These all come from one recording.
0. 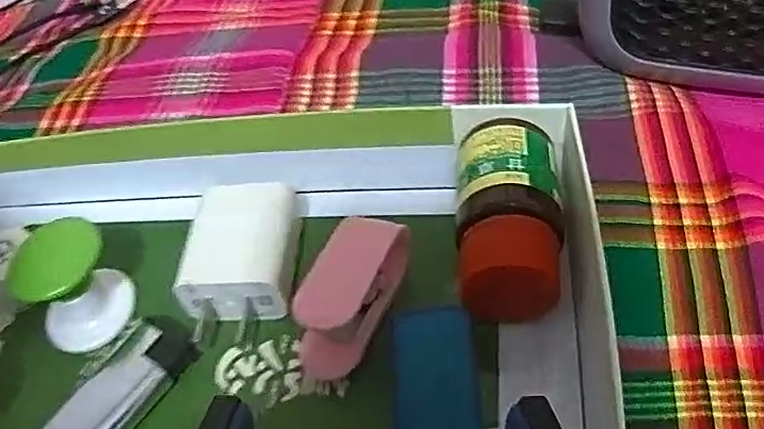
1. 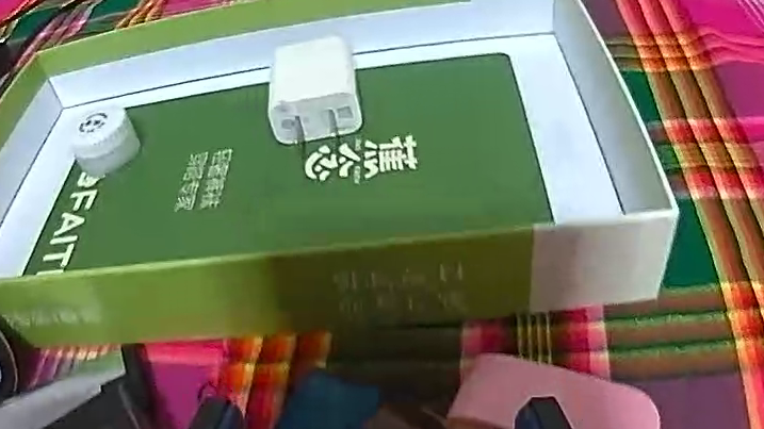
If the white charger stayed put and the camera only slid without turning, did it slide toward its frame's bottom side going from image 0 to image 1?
yes
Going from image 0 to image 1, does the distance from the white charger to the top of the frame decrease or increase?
decrease
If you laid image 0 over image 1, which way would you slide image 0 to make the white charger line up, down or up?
up
